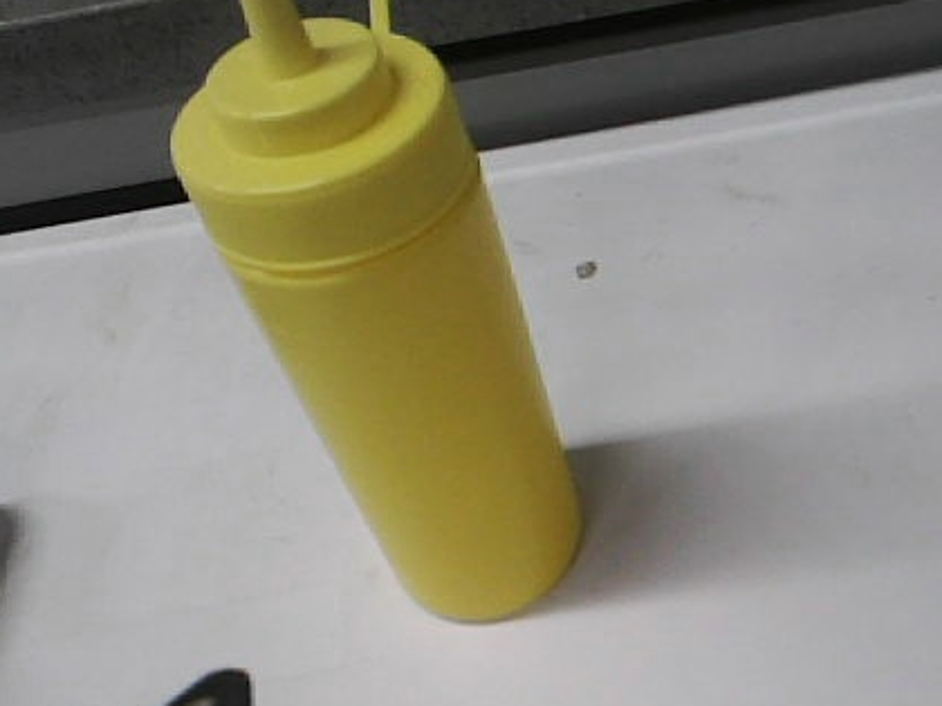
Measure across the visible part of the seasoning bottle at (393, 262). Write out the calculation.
Physical size ≈ 5.7 cm
Edges: (260, 324), (497, 216)
Apparent size = √((497 − 260)² + (324 − 216)²) = 260 px
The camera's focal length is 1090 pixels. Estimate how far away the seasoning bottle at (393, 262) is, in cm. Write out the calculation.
Depth = focal length × physical size / apparent size = 1090 × 5.7 / 260 = 23.9 cm
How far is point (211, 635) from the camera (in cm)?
34.9
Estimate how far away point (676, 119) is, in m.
0.49
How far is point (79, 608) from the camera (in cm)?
36.5
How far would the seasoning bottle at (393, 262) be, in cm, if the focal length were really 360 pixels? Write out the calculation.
Depth = focal length × physical size / apparent size = 360 × 5.7 / 260 = 7.9 cm
